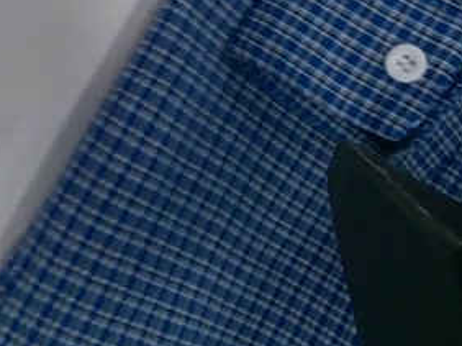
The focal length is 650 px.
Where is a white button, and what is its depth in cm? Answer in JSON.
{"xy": [405, 64], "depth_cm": 21.9}
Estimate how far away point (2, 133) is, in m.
0.212
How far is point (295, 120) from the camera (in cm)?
23.1
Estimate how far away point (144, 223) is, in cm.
21.8
